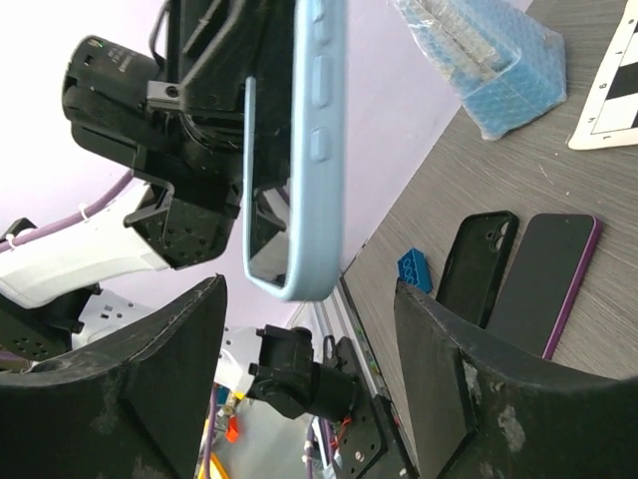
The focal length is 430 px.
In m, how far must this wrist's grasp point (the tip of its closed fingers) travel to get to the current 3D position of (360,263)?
0.576

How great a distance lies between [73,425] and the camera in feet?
0.186

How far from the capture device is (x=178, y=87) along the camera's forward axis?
0.607 ft

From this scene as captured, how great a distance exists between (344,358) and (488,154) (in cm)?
33.4

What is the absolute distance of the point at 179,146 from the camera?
0.291m

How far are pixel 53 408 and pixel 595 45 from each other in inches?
22.41

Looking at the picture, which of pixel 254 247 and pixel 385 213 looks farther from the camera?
pixel 385 213

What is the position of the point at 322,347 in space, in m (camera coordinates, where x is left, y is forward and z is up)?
(-0.006, 0.700, -0.176)

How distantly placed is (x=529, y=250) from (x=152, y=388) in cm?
39.5

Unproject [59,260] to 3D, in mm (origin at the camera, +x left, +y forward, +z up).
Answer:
(224, 369, -19)

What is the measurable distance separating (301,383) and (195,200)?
27.2 cm

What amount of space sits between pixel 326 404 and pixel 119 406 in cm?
48.3

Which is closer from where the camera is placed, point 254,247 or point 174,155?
point 254,247

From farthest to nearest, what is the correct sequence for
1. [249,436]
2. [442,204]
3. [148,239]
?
[249,436] > [442,204] > [148,239]

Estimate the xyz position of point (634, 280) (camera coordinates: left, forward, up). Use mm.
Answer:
(-233, 316, -31)

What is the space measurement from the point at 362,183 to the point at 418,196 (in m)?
0.140

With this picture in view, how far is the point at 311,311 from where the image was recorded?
79.9cm

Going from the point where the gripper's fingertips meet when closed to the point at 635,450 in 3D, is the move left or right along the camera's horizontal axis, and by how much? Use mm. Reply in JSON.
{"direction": "right", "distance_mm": 35}

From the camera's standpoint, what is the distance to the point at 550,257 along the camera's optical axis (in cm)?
37.9

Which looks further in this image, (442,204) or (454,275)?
(442,204)

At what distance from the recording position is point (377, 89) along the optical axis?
0.698m

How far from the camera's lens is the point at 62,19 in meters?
0.599

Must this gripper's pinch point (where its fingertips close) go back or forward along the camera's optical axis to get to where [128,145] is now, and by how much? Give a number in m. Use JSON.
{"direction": "forward", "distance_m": 0.134}

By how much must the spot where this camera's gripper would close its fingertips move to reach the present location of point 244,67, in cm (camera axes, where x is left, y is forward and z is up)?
(2.3, 0.7, 8.0)

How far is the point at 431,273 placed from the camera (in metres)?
0.537

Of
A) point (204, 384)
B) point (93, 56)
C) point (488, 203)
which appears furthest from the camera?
point (488, 203)

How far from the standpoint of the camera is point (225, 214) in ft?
1.036
